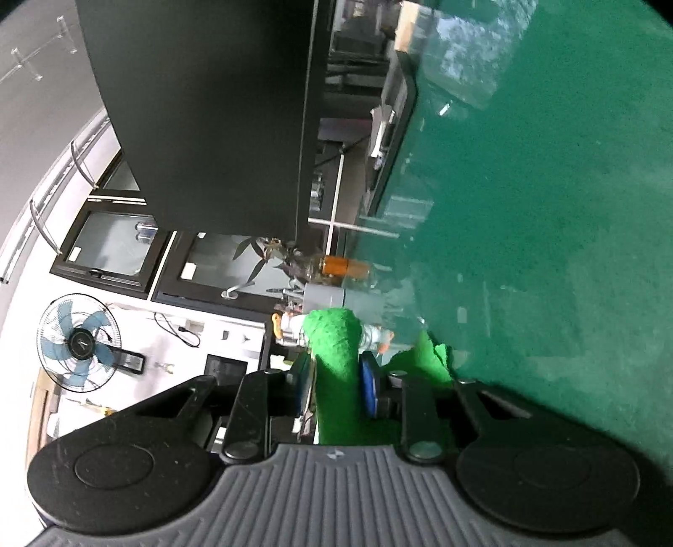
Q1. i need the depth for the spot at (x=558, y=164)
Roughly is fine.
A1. Approximately 8 centimeters.

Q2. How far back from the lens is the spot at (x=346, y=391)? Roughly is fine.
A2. Approximately 12 centimeters.

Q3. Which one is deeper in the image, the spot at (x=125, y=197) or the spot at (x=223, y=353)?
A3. The spot at (x=125, y=197).

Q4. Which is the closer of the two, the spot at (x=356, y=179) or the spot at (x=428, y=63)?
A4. The spot at (x=428, y=63).

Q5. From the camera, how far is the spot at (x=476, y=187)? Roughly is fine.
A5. Approximately 15 centimeters.

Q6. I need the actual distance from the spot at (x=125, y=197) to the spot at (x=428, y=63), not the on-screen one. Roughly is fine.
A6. Approximately 190 centimeters.

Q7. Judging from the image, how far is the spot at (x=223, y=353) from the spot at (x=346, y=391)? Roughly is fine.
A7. Approximately 108 centimeters.

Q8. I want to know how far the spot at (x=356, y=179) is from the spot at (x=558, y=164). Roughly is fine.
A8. Approximately 203 centimeters.

